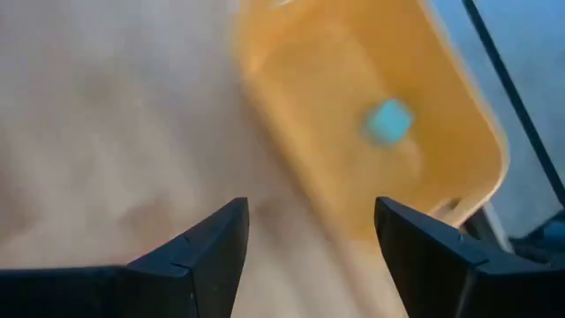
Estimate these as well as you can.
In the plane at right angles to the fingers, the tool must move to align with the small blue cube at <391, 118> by 8 cm to the right and 0 cm up.
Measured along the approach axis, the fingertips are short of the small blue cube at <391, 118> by 15 cm.
